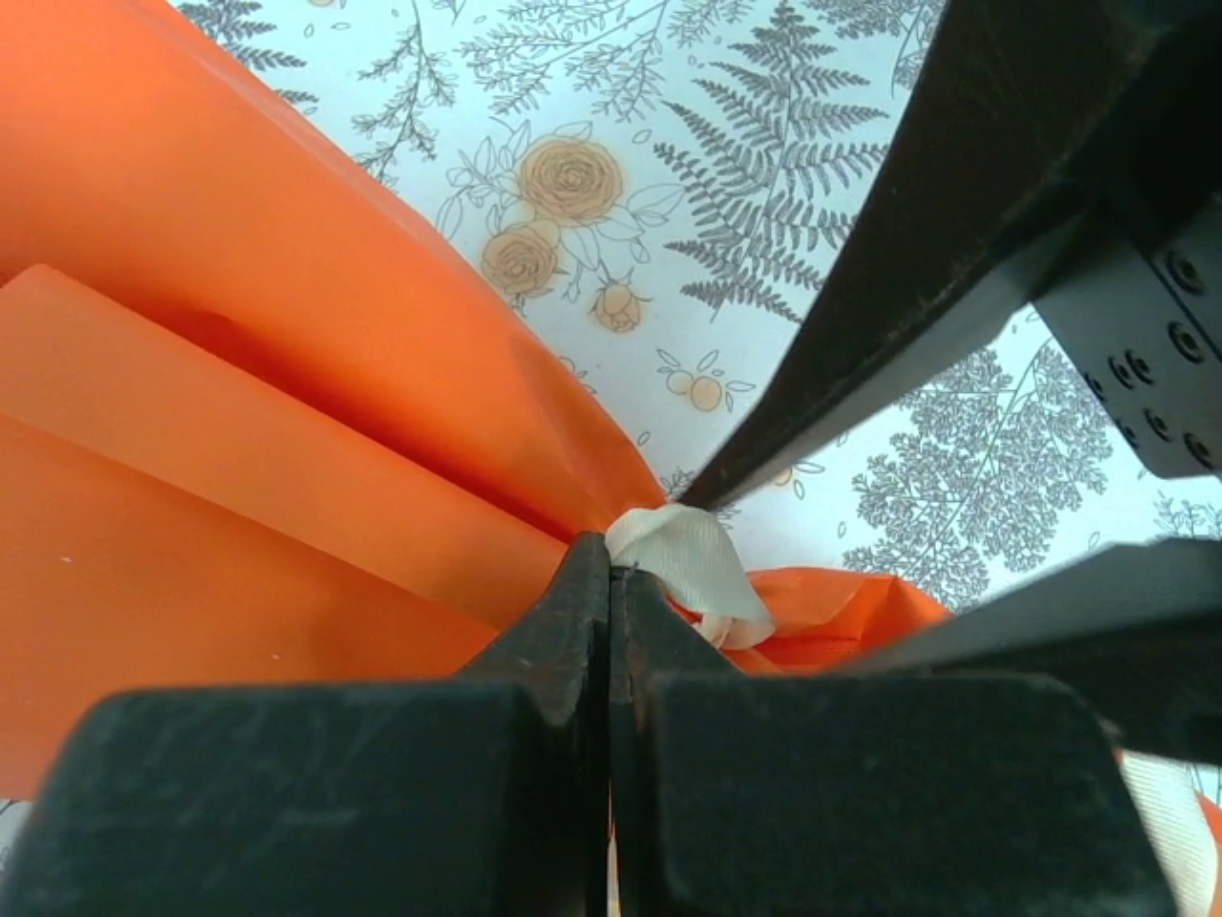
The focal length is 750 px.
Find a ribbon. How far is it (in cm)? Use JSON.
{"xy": [692, 564], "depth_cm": 13.4}
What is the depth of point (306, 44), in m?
0.290
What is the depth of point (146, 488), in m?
0.135
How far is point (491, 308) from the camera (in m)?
0.191
